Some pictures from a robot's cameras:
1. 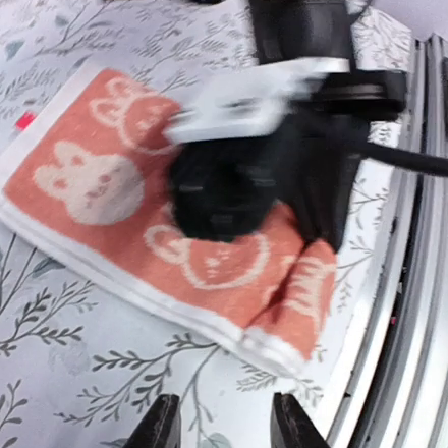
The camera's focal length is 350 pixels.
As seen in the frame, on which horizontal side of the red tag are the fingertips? Right.
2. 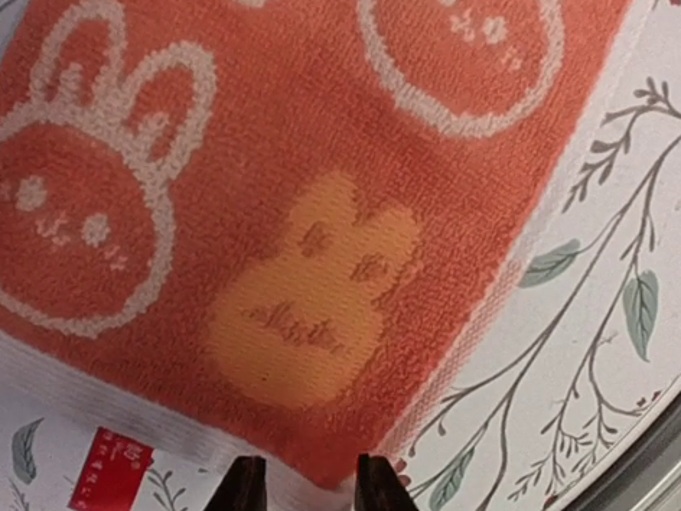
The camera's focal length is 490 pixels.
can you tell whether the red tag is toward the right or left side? Left.
